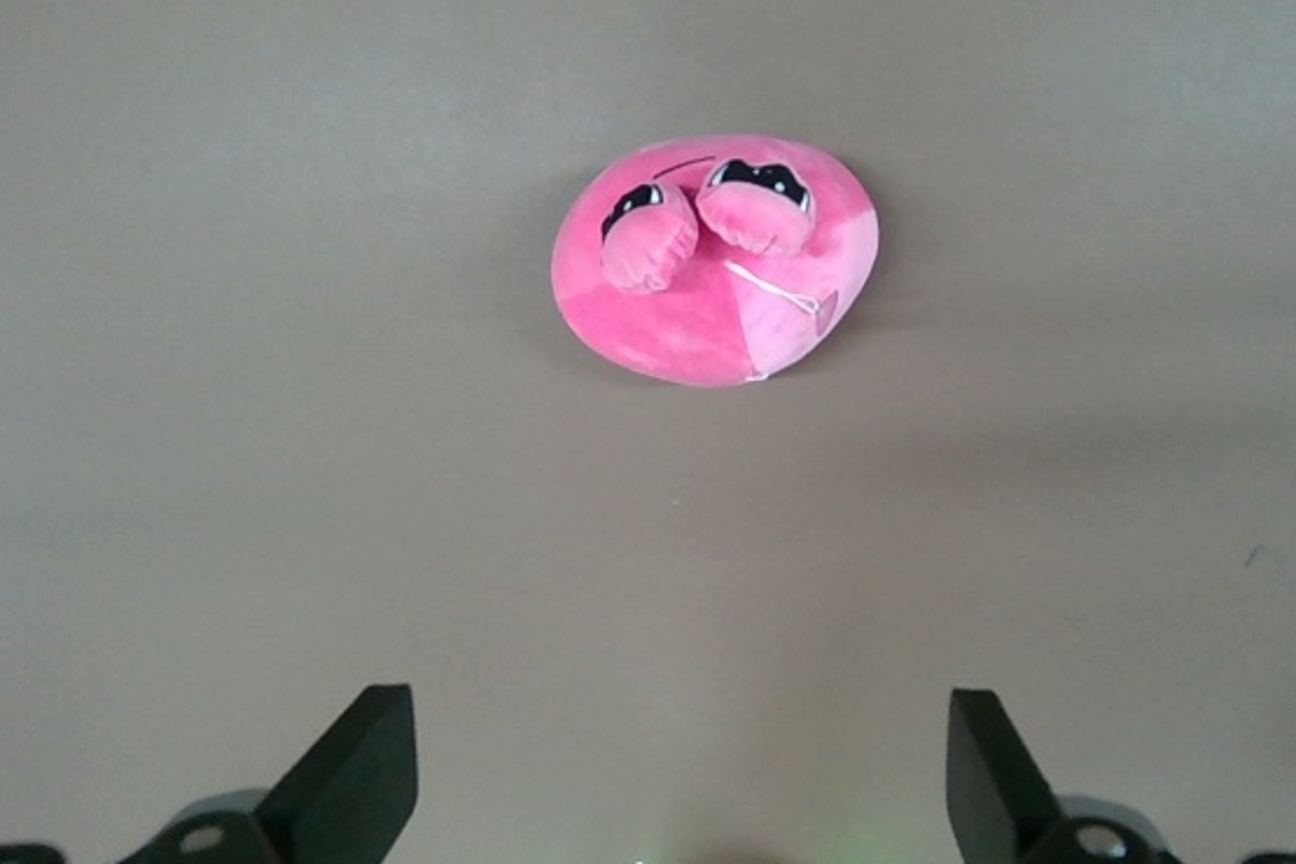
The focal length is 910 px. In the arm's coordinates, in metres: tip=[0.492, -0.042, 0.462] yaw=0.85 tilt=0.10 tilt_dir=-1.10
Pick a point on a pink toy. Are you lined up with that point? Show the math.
Pink toy: at (715, 262)
Spot straight below the gripper: (748, 367)
Error right in the picture ≈ -0.012 m
Error up in the picture ≈ 0.076 m
Picture right, in the arm's axes = (cos(yaw), sin(yaw)) = (cos(0.85), sin(0.85)) = (0.660, 0.751)
Picture up, in the arm's axes = (-sin(yaw), cos(yaw)) = (-0.751, 0.660)
Move = error right × picture right + error up × picture up = -0.012 × (0.660, 0.751) + 0.076 × (-0.751, 0.660) = (-0.065, 0.041) m
Goal = tip + move = (0.492, -0.042) + (-0.065, 0.041) = (0.427, -0.001) m
Length of the move = √((-0.065)² + 0.041²) = 0.077 m
Lined up (within 0.02 m)? 0.077 ≥ 0.02, so no
